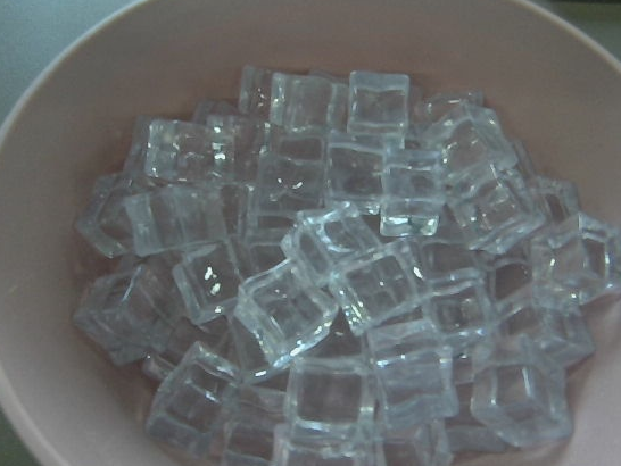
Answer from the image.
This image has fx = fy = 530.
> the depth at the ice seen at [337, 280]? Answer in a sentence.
The ice seen at [337, 280] lies at roughly 188 millimeters from the camera.
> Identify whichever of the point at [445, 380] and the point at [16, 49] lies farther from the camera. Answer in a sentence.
Comparing how far the point at [445, 380] and the point at [16, 49] are from the camera, the farther is the point at [16, 49].
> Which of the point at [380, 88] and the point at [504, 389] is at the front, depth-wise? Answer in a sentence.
Weighing the point at [380, 88] against the point at [504, 389] for camera distance, the nearer is the point at [504, 389].
